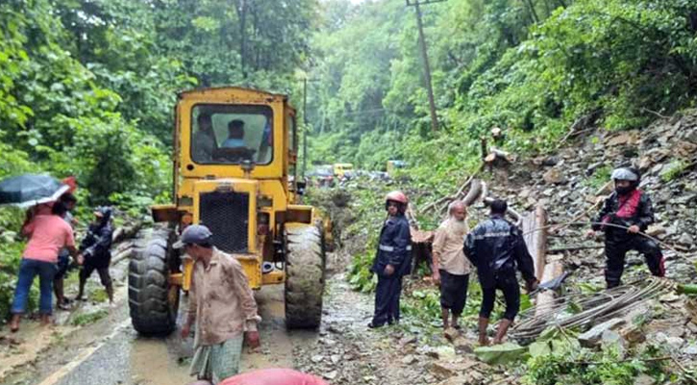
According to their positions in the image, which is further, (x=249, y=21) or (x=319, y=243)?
(x=249, y=21)

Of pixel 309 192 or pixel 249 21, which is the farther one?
pixel 249 21

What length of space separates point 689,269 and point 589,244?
6.88 feet

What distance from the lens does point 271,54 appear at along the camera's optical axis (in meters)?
28.7

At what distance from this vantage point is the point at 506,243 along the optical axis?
6434 millimetres

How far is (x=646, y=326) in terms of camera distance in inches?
211

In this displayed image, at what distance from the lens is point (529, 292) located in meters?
7.23

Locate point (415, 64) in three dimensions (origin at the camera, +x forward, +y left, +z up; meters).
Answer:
(39.34, -4.02, 7.66)

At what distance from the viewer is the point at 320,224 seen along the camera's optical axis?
360 inches

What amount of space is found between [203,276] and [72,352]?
3.03 metres

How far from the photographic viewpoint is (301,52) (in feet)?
96.2

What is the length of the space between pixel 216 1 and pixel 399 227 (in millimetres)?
22550

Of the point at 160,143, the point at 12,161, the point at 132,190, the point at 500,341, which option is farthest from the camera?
the point at 160,143

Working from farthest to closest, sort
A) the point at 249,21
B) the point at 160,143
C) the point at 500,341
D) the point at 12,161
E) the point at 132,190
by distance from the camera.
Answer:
the point at 249,21
the point at 160,143
the point at 132,190
the point at 12,161
the point at 500,341

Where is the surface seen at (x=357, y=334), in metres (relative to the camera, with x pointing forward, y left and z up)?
(7.38, -0.10, -1.59)

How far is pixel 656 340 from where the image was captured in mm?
5074

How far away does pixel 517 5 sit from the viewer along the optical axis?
2616 centimetres

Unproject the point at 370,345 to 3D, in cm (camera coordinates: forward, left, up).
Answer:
(686, -23, -159)

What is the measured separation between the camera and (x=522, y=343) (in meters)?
6.20

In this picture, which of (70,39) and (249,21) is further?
(249,21)

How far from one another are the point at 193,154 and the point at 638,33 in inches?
366

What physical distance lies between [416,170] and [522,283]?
524 inches

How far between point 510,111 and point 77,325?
647 inches
